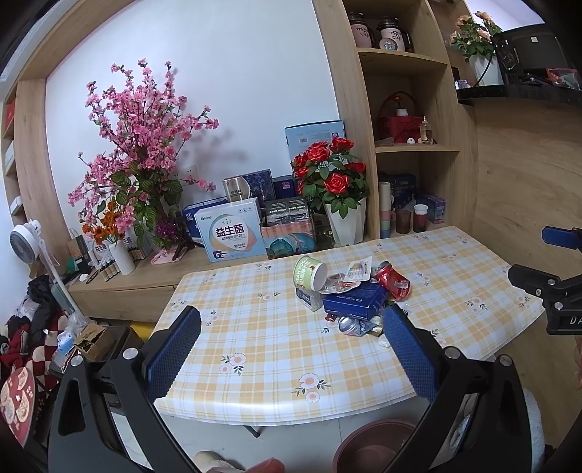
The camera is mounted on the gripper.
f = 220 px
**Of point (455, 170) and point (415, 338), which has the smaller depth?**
point (415, 338)

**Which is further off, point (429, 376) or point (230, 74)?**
point (230, 74)

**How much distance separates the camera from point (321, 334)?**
19.2 inches

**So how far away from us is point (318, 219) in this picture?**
42.4 inches

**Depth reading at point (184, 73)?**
32.4 inches

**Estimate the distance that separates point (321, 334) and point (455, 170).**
33.8 inches

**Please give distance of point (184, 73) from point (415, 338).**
52.3 inches

